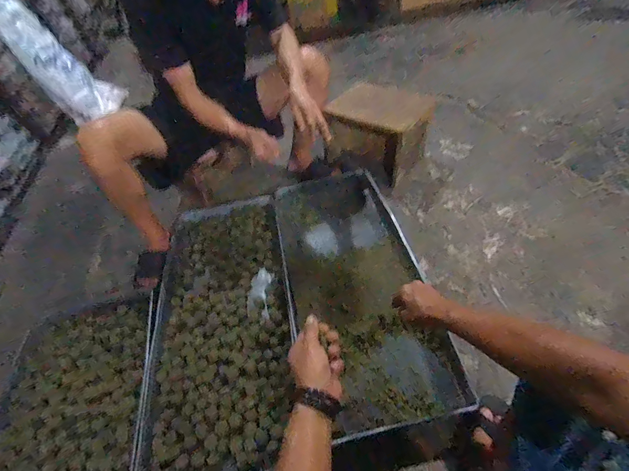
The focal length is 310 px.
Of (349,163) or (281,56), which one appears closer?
(281,56)

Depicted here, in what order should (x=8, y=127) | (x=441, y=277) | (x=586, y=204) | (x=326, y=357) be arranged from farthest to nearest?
1. (x=8, y=127)
2. (x=586, y=204)
3. (x=441, y=277)
4. (x=326, y=357)

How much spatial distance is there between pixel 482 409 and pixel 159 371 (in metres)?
0.766

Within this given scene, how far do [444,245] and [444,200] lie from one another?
0.199 meters

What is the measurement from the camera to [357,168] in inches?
45.48

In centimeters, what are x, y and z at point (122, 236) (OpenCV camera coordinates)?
(-73.2, 0.3, 116.7)

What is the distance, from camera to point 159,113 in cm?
105.3

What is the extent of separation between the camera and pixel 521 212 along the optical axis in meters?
1.042

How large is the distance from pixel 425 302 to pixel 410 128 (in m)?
0.756

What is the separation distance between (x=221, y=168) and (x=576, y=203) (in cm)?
139.2

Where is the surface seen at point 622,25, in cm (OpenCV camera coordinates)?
(87.3, -59.4, 86.6)

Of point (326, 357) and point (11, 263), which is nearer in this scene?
point (326, 357)

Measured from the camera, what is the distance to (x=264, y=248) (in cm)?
101.6

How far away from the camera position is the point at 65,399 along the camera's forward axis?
0.774m

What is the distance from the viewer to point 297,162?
4.173ft

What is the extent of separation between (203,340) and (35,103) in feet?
5.258

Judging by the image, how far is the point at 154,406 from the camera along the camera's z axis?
73.5 cm

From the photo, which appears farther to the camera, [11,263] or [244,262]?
[11,263]

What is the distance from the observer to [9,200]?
1.287 m

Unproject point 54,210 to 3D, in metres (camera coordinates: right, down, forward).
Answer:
(-1.240, -0.119, 1.460)

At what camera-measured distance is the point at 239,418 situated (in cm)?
71.9

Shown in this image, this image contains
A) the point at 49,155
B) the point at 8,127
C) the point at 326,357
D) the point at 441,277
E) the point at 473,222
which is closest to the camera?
the point at 326,357

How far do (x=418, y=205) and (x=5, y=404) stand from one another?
1296 millimetres
